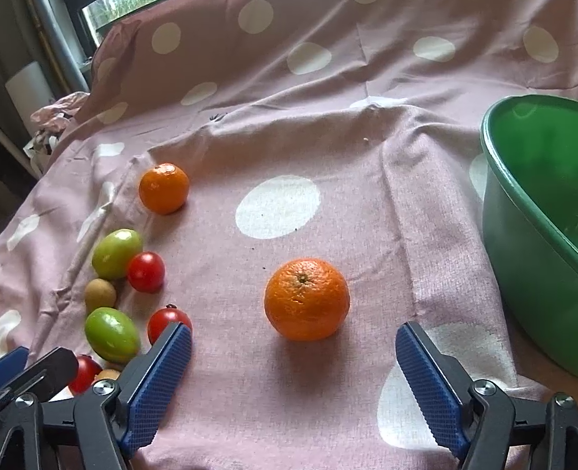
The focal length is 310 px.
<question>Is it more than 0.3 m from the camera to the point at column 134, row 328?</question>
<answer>No</answer>
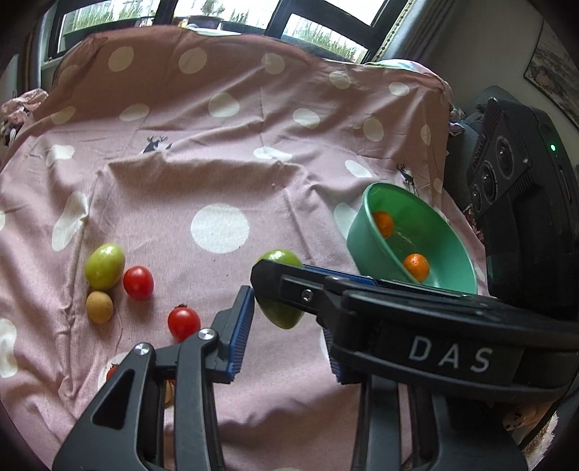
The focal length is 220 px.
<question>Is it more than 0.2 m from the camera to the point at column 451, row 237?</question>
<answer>Yes</answer>
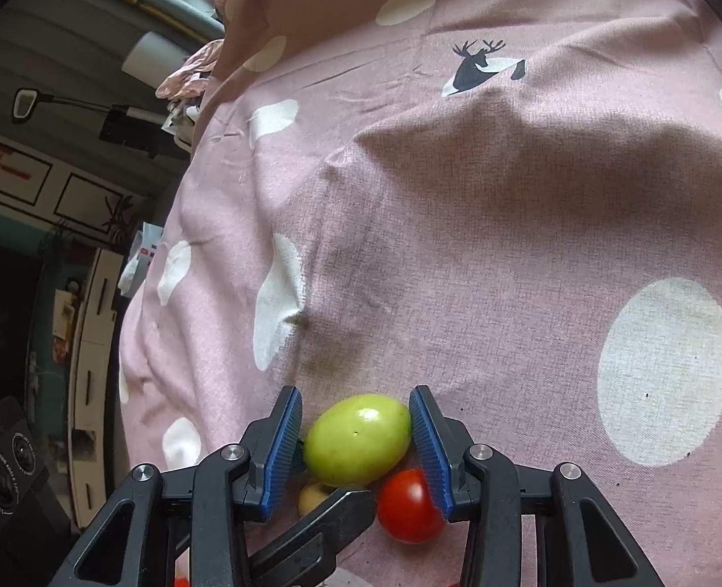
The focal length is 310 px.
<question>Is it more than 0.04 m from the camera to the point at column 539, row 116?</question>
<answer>Yes</answer>
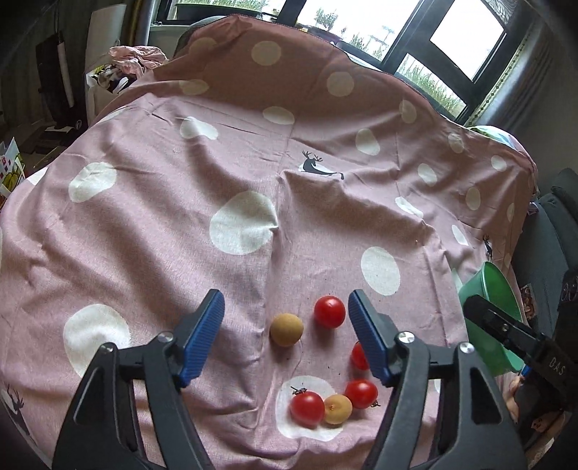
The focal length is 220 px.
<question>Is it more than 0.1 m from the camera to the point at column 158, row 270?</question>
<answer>Yes</answer>
